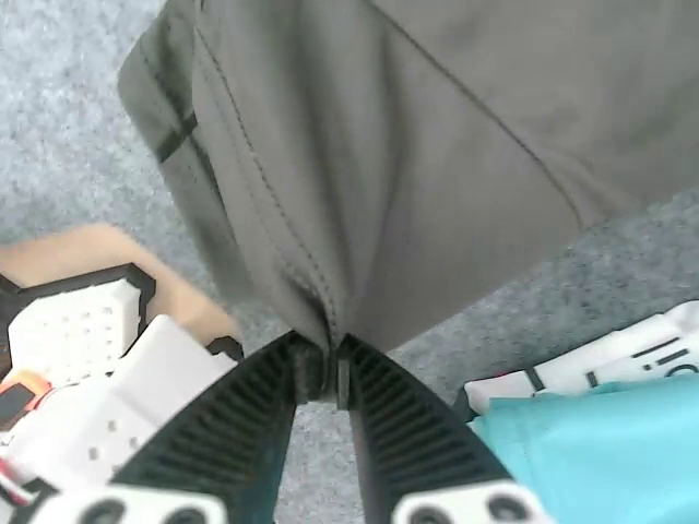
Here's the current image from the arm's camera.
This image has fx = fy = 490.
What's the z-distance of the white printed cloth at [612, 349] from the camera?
20.6 cm

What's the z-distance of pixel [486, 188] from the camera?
17.5 cm

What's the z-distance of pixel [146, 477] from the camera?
7.9 cm

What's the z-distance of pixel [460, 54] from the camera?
16.0 cm

